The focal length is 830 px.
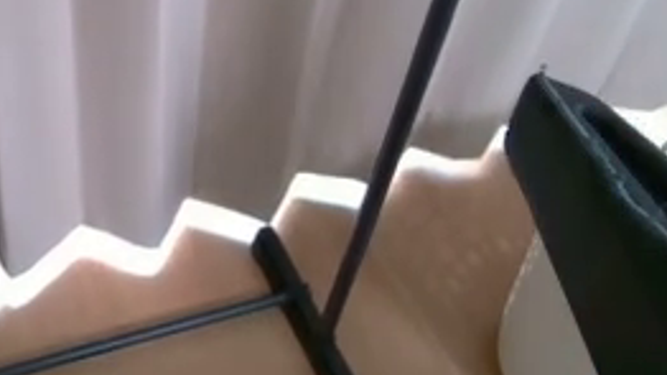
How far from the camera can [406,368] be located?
122.9 cm

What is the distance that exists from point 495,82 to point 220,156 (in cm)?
44.2

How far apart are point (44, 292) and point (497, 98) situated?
2.483 feet

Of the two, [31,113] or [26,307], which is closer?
[31,113]

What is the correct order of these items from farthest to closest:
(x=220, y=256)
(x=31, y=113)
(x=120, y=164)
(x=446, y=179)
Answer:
(x=446, y=179) → (x=220, y=256) → (x=120, y=164) → (x=31, y=113)

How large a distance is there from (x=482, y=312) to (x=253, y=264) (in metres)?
0.346

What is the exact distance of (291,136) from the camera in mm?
1176

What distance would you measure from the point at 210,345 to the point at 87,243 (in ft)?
0.811

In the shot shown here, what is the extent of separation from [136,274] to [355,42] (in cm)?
46.4

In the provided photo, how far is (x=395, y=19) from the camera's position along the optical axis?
1.156 m

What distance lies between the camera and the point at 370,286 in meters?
1.311

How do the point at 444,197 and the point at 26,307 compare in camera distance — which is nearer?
the point at 26,307

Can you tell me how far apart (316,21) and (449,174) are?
0.554 metres

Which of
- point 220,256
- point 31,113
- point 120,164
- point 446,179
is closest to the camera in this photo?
point 31,113

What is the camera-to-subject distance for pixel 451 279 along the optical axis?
1.359 metres

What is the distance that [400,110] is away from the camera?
0.866 meters

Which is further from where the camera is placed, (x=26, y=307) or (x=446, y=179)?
(x=446, y=179)

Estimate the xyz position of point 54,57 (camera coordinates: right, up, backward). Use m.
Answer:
(-0.319, 0.150, -0.918)

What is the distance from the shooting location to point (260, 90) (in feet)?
3.651

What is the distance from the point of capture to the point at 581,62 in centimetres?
143.4

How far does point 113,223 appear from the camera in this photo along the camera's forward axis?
1191 mm

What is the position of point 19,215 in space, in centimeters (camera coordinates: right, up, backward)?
(-40.8, -3.8, -104.0)

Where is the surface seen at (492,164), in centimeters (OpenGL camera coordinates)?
(26.8, 4.2, -155.5)
